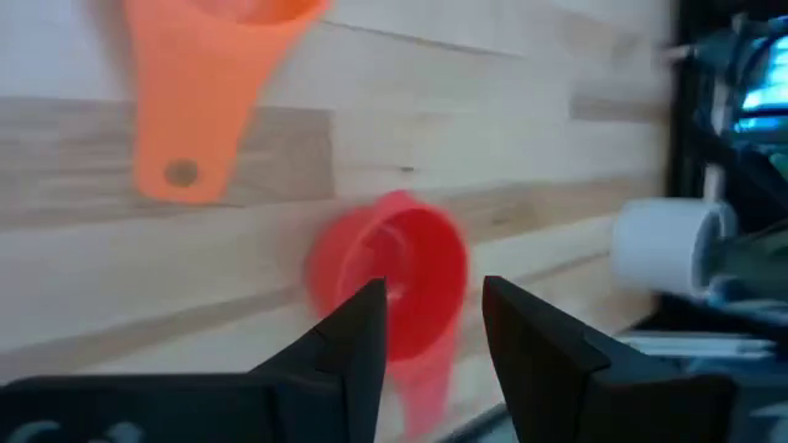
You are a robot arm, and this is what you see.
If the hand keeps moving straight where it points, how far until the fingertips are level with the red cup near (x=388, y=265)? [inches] About 4.0 inches.
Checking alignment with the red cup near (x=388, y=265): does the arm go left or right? I'm going with left.
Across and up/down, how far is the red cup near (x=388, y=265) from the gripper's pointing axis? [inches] Shift 0.6 inches to the left and 1.6 inches down.
